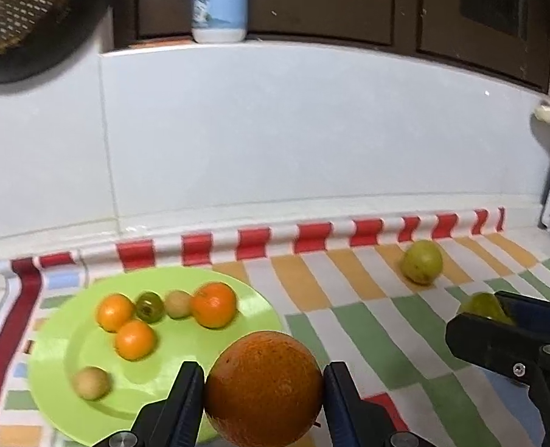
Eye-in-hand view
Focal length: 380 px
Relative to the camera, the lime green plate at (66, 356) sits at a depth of 27cm.
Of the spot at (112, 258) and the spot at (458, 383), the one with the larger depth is the spot at (112, 258).
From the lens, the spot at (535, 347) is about 10cm away.
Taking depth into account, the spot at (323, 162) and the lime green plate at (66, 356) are 35cm apart.
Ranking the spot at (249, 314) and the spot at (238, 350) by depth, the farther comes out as the spot at (249, 314).
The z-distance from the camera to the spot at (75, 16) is 28cm.
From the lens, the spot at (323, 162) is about 45cm away.
